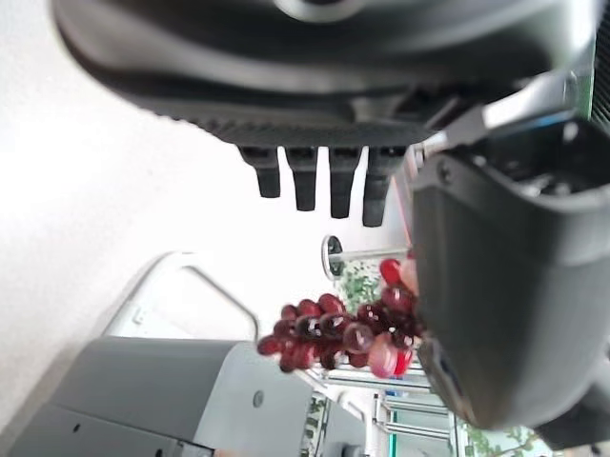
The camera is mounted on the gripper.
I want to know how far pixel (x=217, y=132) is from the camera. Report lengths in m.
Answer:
It's about 0.073 meters away.
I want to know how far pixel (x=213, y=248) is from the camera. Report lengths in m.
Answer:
It's about 0.938 meters away.
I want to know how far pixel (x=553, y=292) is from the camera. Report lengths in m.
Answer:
It's about 0.048 meters away.
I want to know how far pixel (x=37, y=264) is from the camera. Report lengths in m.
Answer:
It's about 0.547 meters away.
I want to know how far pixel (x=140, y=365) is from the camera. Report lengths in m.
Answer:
It's about 0.459 meters away.
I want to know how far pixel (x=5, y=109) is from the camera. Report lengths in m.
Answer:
It's about 0.519 meters away.
